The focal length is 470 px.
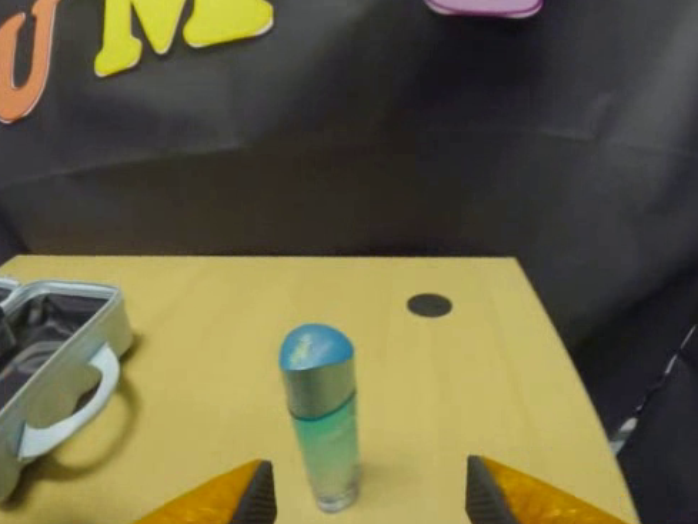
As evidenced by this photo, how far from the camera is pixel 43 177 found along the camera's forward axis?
0.739 meters

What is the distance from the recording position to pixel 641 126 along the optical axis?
0.598 meters

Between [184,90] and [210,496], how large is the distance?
70.3 cm

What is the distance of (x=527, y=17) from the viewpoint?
0.551 metres

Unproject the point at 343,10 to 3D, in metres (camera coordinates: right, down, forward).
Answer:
(-0.010, -0.407, 0.581)

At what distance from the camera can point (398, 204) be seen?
27.89 inches

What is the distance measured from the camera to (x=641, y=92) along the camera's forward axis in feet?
1.885

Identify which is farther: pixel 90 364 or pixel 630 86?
pixel 630 86

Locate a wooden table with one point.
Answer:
[199,314]

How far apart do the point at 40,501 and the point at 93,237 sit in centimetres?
62.4

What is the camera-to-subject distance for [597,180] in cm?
64.7

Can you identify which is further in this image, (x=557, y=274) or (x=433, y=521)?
(x=557, y=274)

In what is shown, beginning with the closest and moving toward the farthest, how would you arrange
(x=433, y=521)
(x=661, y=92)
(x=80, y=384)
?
(x=433, y=521) < (x=80, y=384) < (x=661, y=92)

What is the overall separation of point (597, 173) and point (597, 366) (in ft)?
1.420

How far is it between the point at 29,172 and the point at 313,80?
1.896 feet

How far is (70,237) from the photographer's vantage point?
0.797 m

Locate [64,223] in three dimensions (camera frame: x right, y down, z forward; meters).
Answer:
(-0.545, -0.096, 0.782)

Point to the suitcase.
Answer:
(27, 379)

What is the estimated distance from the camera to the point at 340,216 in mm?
729
